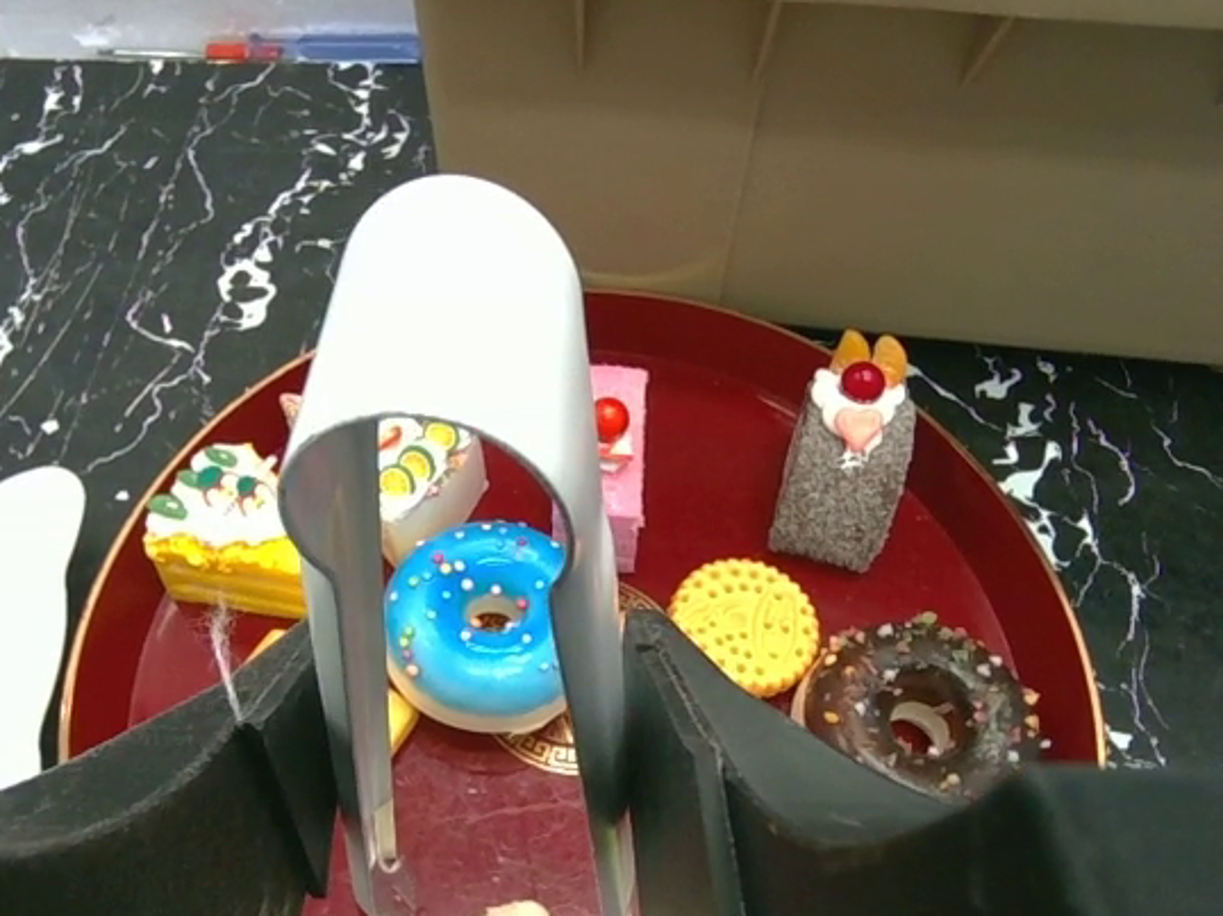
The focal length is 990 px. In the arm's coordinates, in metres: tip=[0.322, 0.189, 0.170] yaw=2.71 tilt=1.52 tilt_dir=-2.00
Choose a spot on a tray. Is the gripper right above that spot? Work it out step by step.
Tray: pixel (489, 794)
Where the gripper would land: (484, 631)
Gap right in the picture ≈ -0.009 m
Gap up in the picture ≈ 0.033 m (as if seen from straight overhead; perspective puts the point's pixel below the landing spot)
Picture right, in the arm's axes = (cos(yaw), sin(yaw)) = (cos(2.71), sin(2.71)) = (-0.908, 0.418)
Picture up, in the arm's axes = (-sin(yaw), cos(yaw)) = (-0.418, -0.908)
Move = gap right * picture right + gap up * picture up = -0.009 * (-0.908, 0.418) + 0.033 * (-0.418, -0.908) = (-0.006, -0.034) m
Target = tip + move = (0.322, 0.189) + (-0.006, -0.034) = (0.316, 0.155) m
Length of the move = sqrt((-0.006)^2 + (-0.034)^2) = 0.035 m
Lined up (within 0.02 m)? 0.035 >= 0.02, so no
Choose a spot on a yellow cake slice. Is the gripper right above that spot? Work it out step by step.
Yellow cake slice: pixel (217, 539)
Where the gripper would land: (484, 631)
Gap right in the picture ≈ -0.090 m
Gap up in the picture ≈ 0.100 m
Picture right, in the arm's axes = (cos(yaw), sin(yaw)) = (cos(2.71), sin(2.71)) = (-0.908, 0.418)
Picture up, in the arm's axes = (-sin(yaw), cos(yaw)) = (-0.418, -0.908)
Move = gap right * picture right + gap up * picture up = -0.090 * (-0.908, 0.418) + 0.100 * (-0.418, -0.908) = (0.040, -0.128) m
Target = tip + move = (0.322, 0.189) + (0.040, -0.128) = (0.362, 0.061) m
Length of the move = sqrt(0.040^2 + (-0.128)^2) = 0.134 m
Lined up (within 0.02 m)? 0.134 >= 0.02, so no
